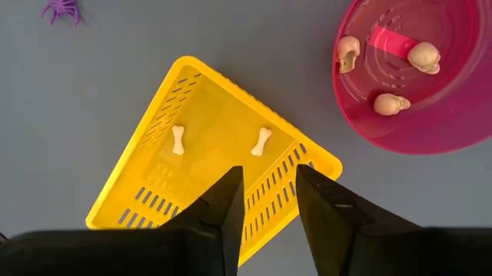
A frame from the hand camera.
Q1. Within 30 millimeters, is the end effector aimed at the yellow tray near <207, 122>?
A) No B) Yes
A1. A)

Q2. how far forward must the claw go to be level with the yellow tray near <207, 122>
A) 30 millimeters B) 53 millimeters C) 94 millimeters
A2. C)

